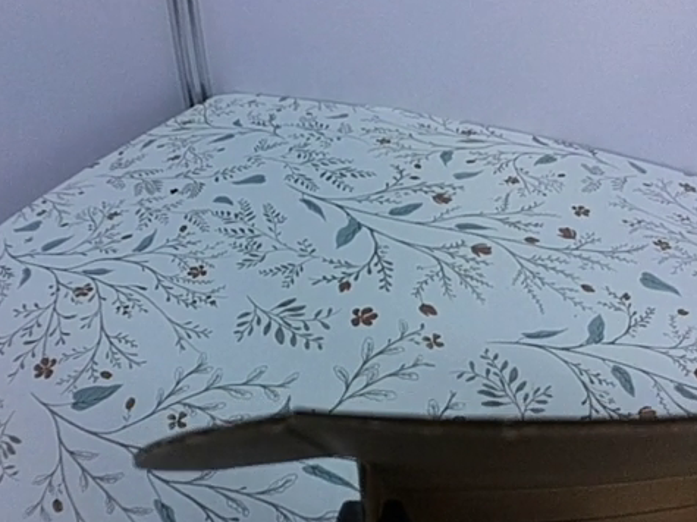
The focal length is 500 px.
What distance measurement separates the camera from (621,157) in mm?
457

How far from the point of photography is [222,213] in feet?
1.331

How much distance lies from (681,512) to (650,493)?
0.024 metres

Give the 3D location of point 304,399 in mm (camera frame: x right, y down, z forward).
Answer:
(-23, 72, 253)

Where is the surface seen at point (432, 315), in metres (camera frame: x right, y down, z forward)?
(0.050, 0.033, 0.297)

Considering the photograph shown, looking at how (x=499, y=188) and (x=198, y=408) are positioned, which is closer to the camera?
(x=198, y=408)

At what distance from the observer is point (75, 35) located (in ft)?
1.614

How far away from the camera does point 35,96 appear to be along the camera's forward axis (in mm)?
471

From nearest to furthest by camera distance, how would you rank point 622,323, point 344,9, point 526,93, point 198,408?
point 198,408, point 622,323, point 526,93, point 344,9

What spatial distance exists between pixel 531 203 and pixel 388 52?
0.852 feet

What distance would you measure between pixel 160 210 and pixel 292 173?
12.5 cm

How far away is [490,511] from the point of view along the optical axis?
0.192 meters

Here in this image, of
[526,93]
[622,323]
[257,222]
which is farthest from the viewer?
[526,93]

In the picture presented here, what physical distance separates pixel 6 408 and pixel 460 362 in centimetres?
27.3

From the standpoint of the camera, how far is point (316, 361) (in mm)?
274

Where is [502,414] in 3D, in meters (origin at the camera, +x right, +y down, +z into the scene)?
(0.077, 0.077, 0.235)

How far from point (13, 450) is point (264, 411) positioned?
15.0 cm

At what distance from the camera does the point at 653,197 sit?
0.394 meters

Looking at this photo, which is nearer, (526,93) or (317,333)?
(317,333)

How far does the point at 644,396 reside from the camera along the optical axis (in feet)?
0.764

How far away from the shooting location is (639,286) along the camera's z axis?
0.303 meters

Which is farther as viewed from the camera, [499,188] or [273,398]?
[499,188]

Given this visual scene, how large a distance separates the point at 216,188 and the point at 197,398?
0.237 m
